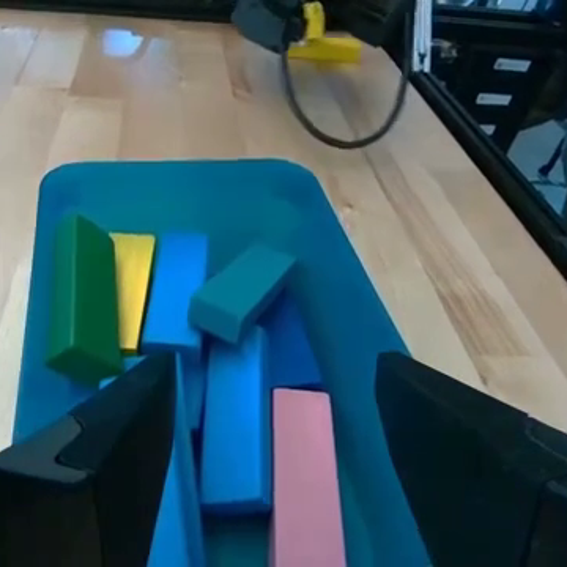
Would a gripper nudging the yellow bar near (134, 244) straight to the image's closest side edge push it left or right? left
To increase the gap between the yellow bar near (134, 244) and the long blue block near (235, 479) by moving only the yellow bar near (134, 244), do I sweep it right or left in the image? left
